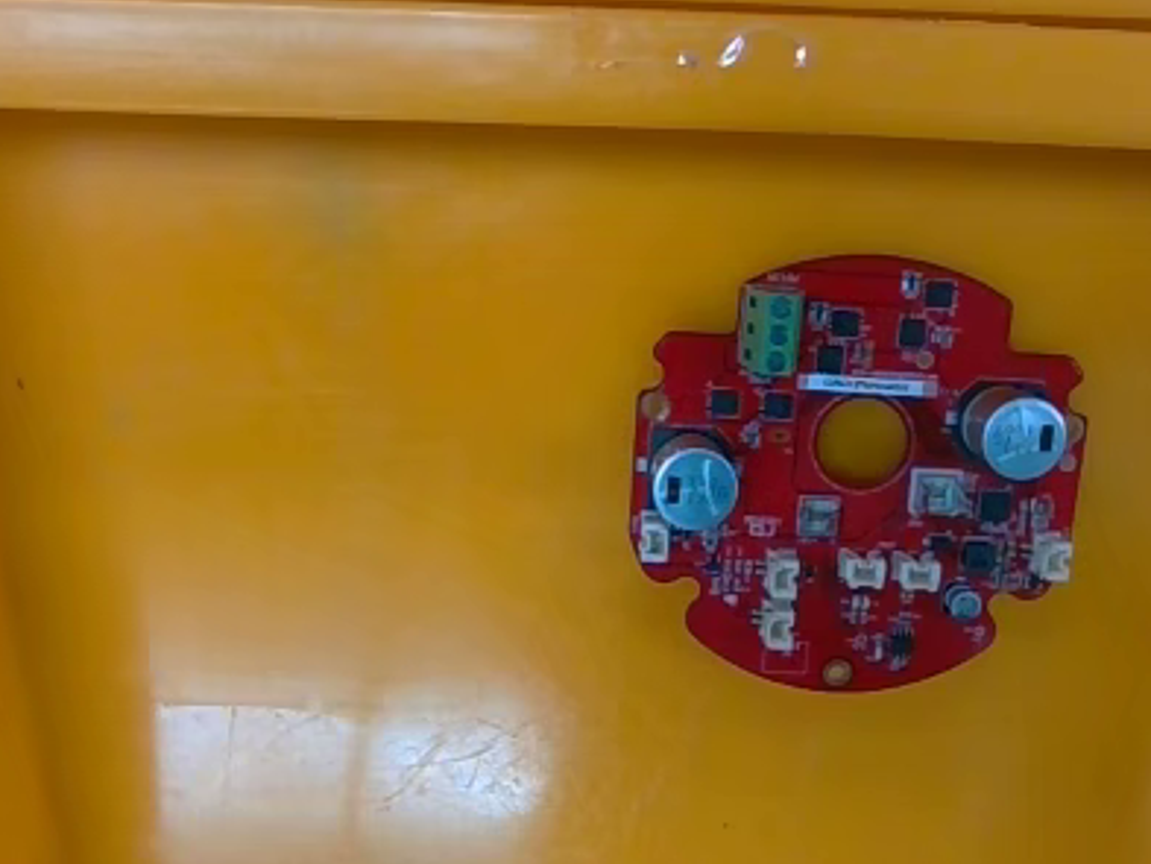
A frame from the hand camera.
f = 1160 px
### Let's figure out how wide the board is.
0.090 m

